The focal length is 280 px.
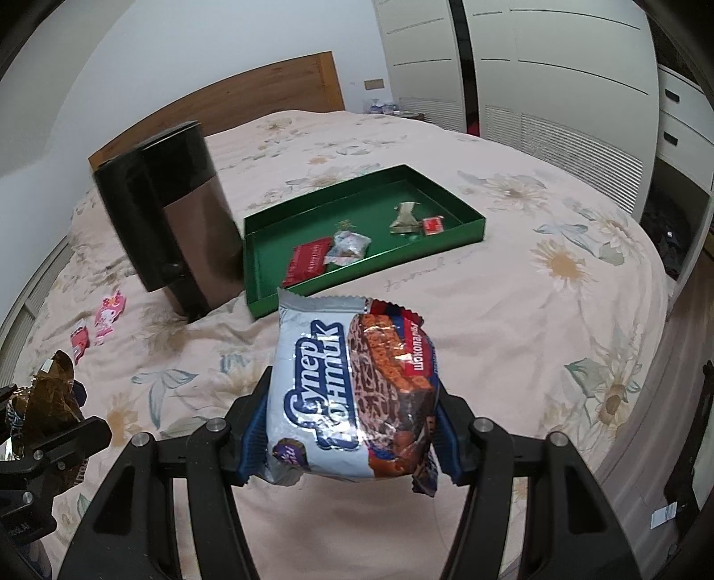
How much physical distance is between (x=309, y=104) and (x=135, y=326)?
1817 mm

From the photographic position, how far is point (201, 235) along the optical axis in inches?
11.06

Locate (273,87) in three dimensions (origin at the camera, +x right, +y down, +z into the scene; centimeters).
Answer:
(-49.7, -139.0, 135.9)

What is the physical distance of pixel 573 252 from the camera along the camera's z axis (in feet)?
0.87

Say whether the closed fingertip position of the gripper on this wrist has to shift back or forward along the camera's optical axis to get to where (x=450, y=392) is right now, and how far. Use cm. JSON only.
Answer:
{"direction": "forward", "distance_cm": 5.9}

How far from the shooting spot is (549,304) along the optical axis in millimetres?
225

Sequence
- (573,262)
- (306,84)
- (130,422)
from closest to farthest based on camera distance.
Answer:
(130,422), (573,262), (306,84)

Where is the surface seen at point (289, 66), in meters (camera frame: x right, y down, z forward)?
(-0.394, -1.541, 1.300)

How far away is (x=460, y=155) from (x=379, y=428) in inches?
25.06

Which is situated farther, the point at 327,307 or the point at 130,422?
the point at 130,422

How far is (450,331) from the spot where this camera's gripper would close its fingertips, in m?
0.13

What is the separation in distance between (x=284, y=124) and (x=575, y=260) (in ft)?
4.48

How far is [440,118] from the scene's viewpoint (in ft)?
4.89

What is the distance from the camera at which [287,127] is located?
1147 millimetres

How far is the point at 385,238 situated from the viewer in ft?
1.15

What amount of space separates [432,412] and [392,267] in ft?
0.75

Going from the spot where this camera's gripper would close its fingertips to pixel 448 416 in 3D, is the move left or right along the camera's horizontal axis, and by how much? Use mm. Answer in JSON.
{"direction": "right", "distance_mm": 31}

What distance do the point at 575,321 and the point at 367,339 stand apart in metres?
0.24

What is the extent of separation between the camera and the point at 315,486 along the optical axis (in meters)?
0.15

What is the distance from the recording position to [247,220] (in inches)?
16.63

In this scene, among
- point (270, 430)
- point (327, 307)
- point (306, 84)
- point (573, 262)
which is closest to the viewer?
point (270, 430)

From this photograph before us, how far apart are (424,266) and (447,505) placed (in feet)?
0.77

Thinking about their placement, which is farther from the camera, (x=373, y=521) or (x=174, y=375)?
(x=174, y=375)

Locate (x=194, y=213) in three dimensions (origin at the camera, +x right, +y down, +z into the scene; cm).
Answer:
(-17.3, -9.6, 26.2)

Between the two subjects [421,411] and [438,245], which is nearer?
[421,411]

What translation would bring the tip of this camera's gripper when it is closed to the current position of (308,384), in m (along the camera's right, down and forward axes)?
(-0.015, -0.008, -0.041)

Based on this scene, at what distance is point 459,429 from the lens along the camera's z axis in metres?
0.07
